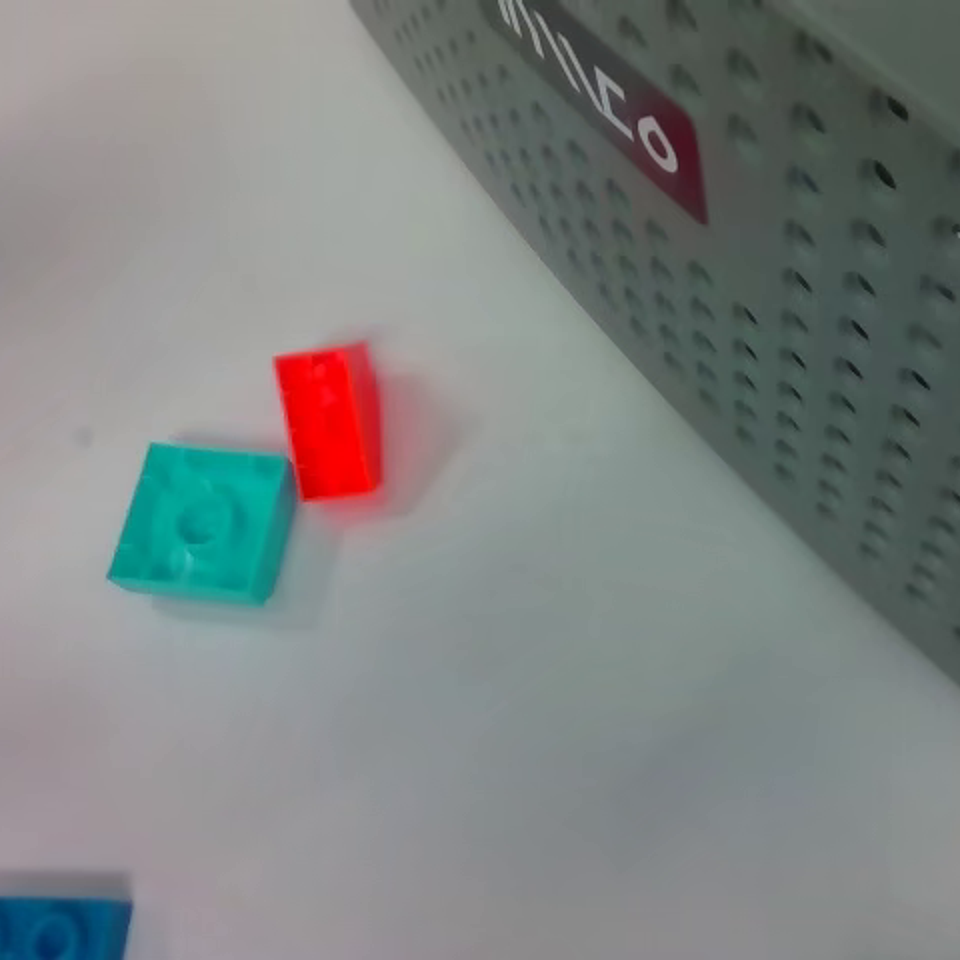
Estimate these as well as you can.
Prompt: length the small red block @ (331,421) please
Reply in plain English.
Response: About 32 mm, I think.

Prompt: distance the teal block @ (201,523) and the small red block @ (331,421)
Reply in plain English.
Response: I get 34 mm.

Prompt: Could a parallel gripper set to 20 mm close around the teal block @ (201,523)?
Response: no

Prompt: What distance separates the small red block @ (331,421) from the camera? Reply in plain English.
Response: Roughly 253 mm.

